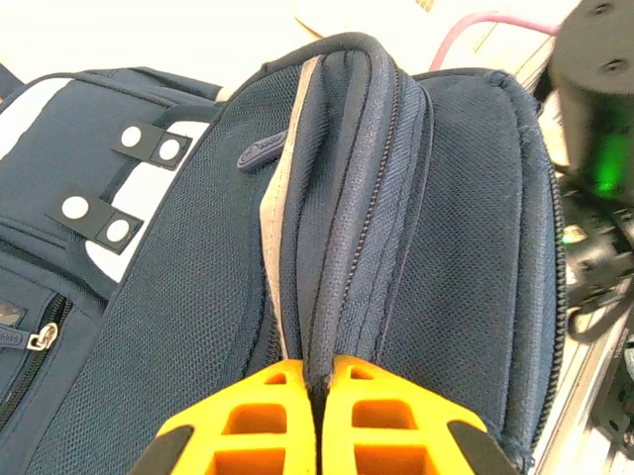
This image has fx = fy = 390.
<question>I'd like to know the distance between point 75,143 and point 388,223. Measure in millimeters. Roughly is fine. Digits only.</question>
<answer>254</answer>
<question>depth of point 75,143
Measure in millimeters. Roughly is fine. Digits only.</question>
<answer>264</answer>
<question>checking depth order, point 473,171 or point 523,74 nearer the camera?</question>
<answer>point 473,171</answer>
